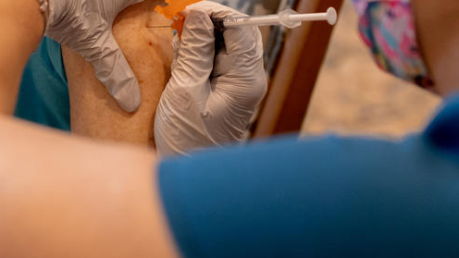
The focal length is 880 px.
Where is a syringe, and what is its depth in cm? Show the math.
Location: (274, 18)
Opposite edges: (148, 28), (335, 15)
Size in pixels = √((335 − 148)² + (28 − 15)²) = 187 px
True size ≈ 13.6 cm
Depth = focal length × true size / size in pixels = 880 × 13.6 / 187 = 64.0 cm
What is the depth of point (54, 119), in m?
0.81
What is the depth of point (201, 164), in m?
0.46
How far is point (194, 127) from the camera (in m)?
0.68
